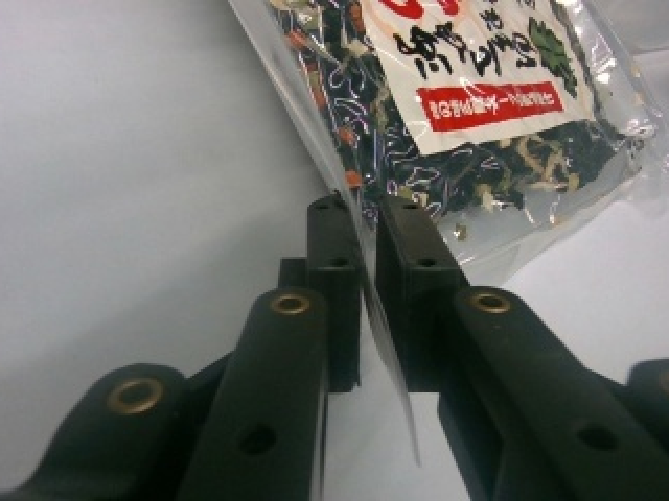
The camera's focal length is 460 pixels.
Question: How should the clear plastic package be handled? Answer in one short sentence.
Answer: Grip it gently by the edge of the plastic so it doesn't tear and the dried contents aren't crushed.

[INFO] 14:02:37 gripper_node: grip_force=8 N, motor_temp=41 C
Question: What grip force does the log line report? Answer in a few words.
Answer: 8 N

Question: What's the camera depth reading for the surface at (590, 347)? Answer in millimetres. Answer in JSON.
Answer: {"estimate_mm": 156}

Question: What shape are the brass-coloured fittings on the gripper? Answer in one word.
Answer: Round

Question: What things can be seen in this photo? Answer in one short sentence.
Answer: A black robot gripper and a clear plastic bag of dried food with a printed label are on view over a pale surface.

Question: I'd like the distance from the camera to the bag located at (473, 94). Answer in millimetres. Answer in JSON.
Answer: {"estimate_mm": 137}

Question: Please identify which of the surface at (642, 49) and the surface at (17, 445) is nearest the camera. Answer in JSON.
Answer: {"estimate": "surface at (17, 445)"}

